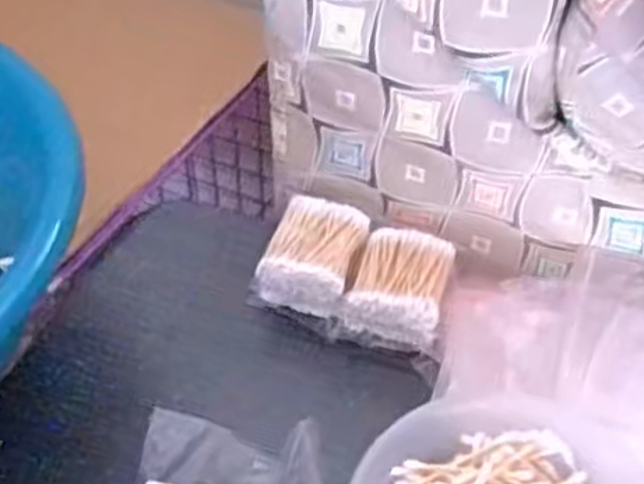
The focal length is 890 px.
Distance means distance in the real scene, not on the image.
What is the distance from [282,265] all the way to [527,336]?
16.7 cm

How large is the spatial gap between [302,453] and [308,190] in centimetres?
21.3

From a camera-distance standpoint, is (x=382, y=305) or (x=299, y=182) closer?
(x=382, y=305)

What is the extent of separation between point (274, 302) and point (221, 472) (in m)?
0.147

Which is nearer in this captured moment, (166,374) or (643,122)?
(643,122)

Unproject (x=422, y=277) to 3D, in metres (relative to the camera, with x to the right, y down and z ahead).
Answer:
(0.068, 0.024, 0.604)

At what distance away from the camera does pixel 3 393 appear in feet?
1.991

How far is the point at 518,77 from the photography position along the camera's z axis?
0.515 m

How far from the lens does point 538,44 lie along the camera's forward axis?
1.647 ft

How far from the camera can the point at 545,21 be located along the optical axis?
1.614 feet

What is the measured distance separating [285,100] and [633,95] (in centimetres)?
23.0

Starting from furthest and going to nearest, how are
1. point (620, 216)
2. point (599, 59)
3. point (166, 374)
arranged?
1. point (166, 374)
2. point (620, 216)
3. point (599, 59)

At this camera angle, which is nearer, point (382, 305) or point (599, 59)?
point (599, 59)

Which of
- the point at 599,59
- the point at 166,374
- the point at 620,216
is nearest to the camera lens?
the point at 599,59

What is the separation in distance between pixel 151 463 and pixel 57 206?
162 mm

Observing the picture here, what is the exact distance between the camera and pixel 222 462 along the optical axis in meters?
0.522

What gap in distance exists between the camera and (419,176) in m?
0.619

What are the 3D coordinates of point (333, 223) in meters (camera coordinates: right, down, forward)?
(0.008, -0.013, 0.623)

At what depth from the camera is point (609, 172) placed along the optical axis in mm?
556

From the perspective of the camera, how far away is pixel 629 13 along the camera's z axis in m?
0.478

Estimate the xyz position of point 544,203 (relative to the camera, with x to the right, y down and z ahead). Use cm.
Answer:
(14.6, -2.5, 58.8)

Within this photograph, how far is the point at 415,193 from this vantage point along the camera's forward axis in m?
0.629

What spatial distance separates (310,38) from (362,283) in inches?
6.46
